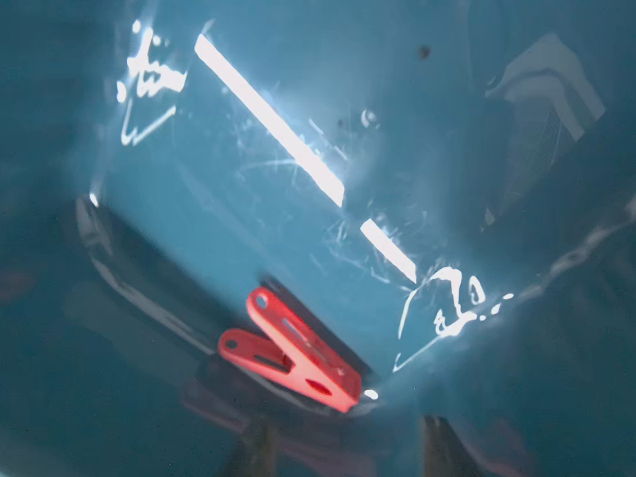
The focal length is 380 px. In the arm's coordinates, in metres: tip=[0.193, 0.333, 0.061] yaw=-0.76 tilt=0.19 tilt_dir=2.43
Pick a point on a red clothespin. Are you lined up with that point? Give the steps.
Red clothespin: at (291, 359)
Spot straight below the gripper: (377, 293)
Offset right in the picture ≈ -0.029 m
Offset up in the picture ≈ -0.023 m
Picture right, in the arm's axes = (cos(yaw), sin(yaw)) = (cos(-0.76), sin(-0.76)) = (0.725, -0.689)
Picture up, in the arm's axes = (-sin(yaw), cos(yaw)) = (0.689, 0.725)
Move = offset right × picture right + offset up × picture up = -0.029 × (0.725, -0.689) + (-0.023) × (0.689, 0.725) = (-0.037, 0.003) m
Goal = tip + move = (0.193, 0.333) + (-0.037, 0.003) = (0.156, 0.336) m
Length of the move = √((-0.037)² + 0.003²) = 0.037 m
Lined up (within 0.02 m)? 0.037 ≥ 0.02, so no
